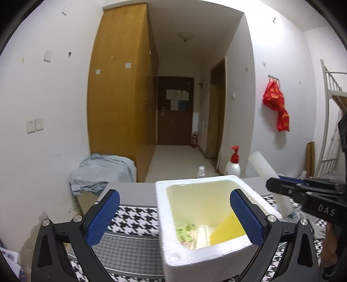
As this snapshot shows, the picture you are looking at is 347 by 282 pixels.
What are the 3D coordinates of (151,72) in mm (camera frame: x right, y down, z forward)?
(-438, -1493, 2193)

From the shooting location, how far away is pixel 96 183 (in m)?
0.94

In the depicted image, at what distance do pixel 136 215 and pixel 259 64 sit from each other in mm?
1761

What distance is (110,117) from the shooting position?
128.2 centimetres

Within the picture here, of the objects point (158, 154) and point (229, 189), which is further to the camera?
point (158, 154)

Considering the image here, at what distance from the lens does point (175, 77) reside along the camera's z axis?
346.8 centimetres

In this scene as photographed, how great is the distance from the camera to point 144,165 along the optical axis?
78.48 inches

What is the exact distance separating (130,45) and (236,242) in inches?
64.93

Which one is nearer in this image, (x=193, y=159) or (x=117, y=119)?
(x=117, y=119)

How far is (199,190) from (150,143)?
239.3 centimetres

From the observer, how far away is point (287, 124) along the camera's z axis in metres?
1.18

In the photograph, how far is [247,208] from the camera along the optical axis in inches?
3.12

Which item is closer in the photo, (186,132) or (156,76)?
(156,76)

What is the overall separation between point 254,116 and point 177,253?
151.7 cm

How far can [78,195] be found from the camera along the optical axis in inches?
36.70

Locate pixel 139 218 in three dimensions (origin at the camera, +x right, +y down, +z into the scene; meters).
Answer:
(-0.103, 0.199, 0.347)

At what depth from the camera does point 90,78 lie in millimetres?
1122
